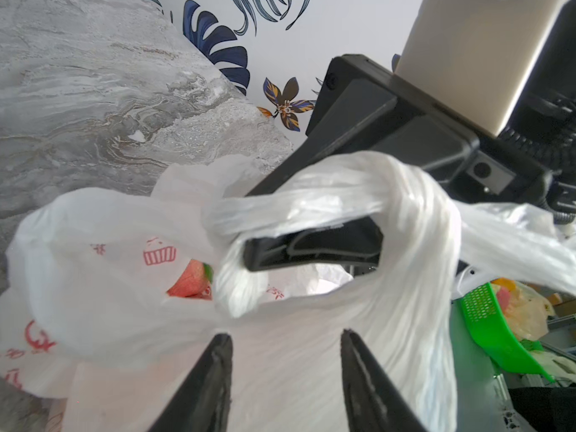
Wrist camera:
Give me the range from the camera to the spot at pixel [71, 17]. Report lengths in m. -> I'd say 0.378 m.
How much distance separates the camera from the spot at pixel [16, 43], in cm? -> About 31.0 cm from the camera.
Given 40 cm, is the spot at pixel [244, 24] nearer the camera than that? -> No.
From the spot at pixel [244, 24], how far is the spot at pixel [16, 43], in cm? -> 39.2 cm
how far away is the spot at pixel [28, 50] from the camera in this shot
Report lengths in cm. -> 31.7 cm or so.
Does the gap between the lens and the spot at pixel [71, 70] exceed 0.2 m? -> Yes.
